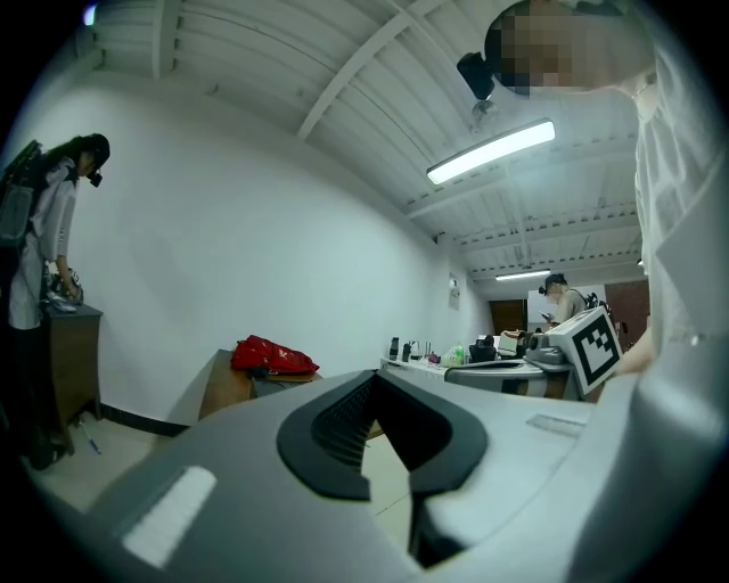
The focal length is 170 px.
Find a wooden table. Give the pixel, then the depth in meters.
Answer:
(221, 383), 0.519 meters

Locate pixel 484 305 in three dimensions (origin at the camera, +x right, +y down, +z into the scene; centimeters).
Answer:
(368.4, 47.2, 475.2)

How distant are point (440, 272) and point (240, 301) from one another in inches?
106.32

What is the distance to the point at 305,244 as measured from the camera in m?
1.348

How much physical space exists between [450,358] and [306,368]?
133.5 cm

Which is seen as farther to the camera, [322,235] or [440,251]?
[440,251]

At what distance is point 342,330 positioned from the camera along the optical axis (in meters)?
1.526

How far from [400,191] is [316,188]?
3.999 ft

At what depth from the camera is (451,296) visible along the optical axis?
8.687 feet

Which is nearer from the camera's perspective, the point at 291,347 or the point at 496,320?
the point at 291,347

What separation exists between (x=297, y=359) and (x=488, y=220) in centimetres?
307.6

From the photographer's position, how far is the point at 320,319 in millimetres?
1398

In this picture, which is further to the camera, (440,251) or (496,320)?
(496,320)

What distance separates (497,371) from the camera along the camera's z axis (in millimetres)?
146

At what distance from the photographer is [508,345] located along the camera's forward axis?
191.6 centimetres

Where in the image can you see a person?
[43,245]

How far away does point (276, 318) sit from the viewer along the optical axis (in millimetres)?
1163

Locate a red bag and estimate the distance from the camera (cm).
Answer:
(273, 356), 88.0 cm

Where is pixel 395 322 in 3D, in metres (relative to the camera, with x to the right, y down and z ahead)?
(0.349, 0.386, 2.019)

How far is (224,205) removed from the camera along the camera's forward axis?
93.1 centimetres

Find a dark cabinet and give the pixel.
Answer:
(70, 360)
